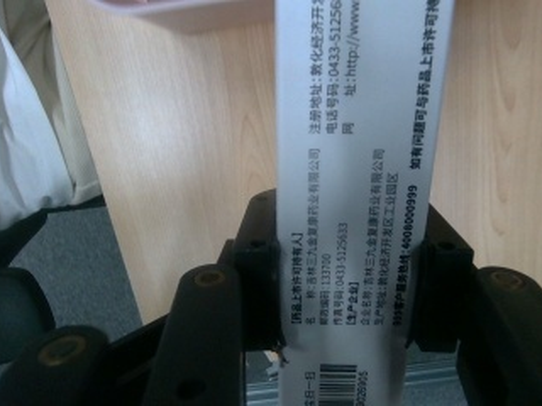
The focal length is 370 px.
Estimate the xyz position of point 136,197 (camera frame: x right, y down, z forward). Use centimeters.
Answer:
(-11.2, -0.5, 31.7)

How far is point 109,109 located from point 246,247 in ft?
0.855

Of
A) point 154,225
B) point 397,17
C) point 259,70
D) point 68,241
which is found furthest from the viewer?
point 68,241

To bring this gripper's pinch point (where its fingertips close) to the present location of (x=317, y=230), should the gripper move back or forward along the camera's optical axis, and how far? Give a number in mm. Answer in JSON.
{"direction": "back", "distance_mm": 35}

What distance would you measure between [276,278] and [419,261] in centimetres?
3.1

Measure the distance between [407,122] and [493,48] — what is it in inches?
11.27

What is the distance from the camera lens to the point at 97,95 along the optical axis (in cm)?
29.0

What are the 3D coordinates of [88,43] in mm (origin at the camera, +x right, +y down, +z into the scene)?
(-132, -117, 278)

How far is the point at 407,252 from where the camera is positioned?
7.6 centimetres

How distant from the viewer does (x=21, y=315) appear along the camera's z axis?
0.339 metres

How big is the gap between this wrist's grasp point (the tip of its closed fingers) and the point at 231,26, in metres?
0.214

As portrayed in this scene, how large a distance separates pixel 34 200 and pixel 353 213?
37.0 cm

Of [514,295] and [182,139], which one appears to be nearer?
[514,295]

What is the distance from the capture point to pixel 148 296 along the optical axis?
0.350 meters

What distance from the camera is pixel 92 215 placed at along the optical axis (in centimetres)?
96.5

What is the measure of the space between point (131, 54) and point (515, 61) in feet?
0.999

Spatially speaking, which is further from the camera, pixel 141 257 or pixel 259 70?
pixel 141 257

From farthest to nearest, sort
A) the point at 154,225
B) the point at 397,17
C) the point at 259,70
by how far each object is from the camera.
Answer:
the point at 154,225 > the point at 259,70 > the point at 397,17

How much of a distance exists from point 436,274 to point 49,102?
341 millimetres

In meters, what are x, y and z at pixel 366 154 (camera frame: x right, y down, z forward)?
(0.019, -0.009, 0.071)

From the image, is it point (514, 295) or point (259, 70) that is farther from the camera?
point (259, 70)

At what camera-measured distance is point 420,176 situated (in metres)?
0.071

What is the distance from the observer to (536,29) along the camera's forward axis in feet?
0.914

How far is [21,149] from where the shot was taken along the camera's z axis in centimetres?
33.2

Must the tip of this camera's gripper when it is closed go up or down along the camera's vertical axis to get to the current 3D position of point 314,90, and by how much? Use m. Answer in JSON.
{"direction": "up", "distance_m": 0.027}

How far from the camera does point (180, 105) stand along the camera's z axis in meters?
0.293

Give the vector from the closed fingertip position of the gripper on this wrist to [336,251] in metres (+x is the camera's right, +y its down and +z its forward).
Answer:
(-0.004, 0.004, -0.034)
